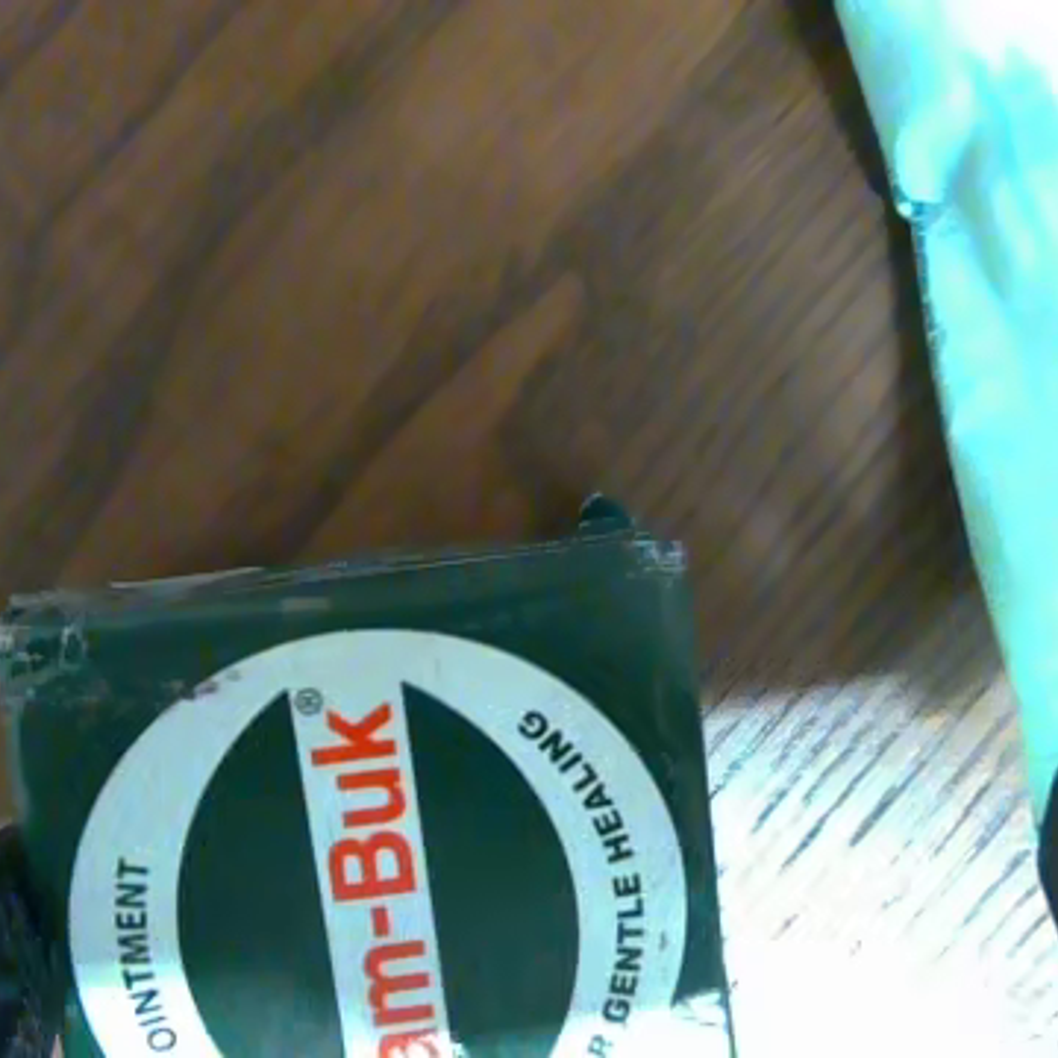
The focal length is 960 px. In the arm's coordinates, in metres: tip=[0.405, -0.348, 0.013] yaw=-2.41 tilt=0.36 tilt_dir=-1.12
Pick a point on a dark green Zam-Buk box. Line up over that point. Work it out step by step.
Dark green Zam-Buk box: pixel (362, 753)
Spot straight below the gripper: (524, 874)
Error right in the picture ≈ -0.015 m
Error up in the picture ≈ 0.016 m
Picture right, in the arm's axes = (cos(yaw), sin(yaw)) = (cos(-2.41), sin(-2.41)) = (-0.744, -0.668)
Picture up, in the arm's axes = (-sin(yaw), cos(yaw)) = (0.668, -0.744)
Move = error right × picture right + error up × picture up = -0.015 × (-0.744, -0.668) + 0.016 × (0.668, -0.744) = (0.022, -0.002) m
Target = tip + move = (0.405, -0.348) + (0.022, -0.002) = (0.427, -0.350) m
Distance to move = √(0.022² + (-0.002)²) = 0.022 m
Lined up to begin with (within 0.02 m)? 0.022 ≥ 0.02, so no
